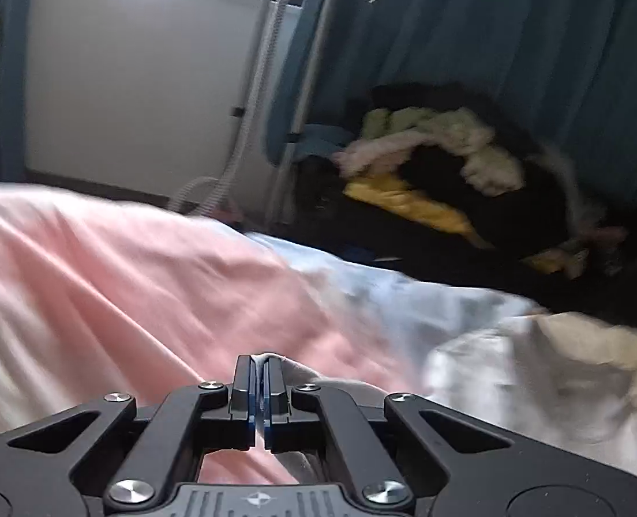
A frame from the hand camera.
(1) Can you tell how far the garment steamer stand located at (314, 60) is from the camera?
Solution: About 0.99 m.
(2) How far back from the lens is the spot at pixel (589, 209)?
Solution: Somewhere near 1.38 m.
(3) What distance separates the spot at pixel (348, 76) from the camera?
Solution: 1.29 m.
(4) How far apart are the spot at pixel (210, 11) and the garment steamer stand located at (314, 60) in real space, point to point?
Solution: Best guess: 0.51 m.
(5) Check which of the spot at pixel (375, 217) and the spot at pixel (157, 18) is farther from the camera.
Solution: The spot at pixel (157, 18) is more distant.
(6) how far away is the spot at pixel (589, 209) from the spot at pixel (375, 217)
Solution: Estimated: 0.97 m.
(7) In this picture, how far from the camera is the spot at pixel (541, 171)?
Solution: I'd say 1.11 m.
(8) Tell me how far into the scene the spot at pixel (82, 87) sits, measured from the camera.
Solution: Around 1.29 m.
